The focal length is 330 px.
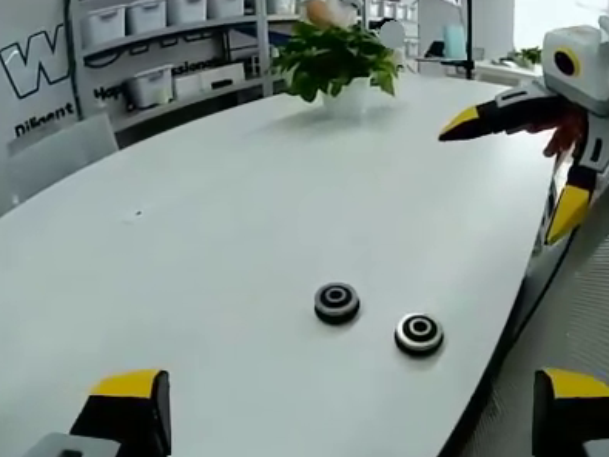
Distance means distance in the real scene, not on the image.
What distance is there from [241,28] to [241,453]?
3.205m

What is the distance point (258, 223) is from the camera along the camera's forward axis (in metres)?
0.487

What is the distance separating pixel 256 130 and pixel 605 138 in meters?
0.881

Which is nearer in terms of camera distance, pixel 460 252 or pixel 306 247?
pixel 460 252

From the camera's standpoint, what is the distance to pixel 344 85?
864 millimetres

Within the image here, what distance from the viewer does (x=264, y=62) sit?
2.469m

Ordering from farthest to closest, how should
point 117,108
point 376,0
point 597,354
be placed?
point 376,0 → point 117,108 → point 597,354

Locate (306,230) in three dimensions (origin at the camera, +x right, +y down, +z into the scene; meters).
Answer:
(0.002, 0.003, 0.452)

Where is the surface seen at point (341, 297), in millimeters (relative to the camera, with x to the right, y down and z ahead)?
(35, 67, 314)

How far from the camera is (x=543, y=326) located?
0.243 metres

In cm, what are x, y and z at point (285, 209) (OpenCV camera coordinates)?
(-2.9, -3.0, 51.2)

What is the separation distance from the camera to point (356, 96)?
2.940ft

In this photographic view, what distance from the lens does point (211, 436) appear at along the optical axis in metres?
0.222

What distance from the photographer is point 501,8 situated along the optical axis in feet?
11.968

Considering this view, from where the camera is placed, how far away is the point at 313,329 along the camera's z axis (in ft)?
1.004

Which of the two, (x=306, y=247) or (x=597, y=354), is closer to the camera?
(x=597, y=354)

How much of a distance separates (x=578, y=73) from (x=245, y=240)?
0.429 m

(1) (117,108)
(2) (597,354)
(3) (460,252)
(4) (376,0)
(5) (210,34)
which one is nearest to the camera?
(2) (597,354)

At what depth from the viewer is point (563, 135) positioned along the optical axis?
232mm

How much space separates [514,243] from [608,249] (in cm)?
16.8

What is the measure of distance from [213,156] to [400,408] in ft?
2.330

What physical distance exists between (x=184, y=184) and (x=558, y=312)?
67.4 cm

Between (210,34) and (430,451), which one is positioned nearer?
(430,451)
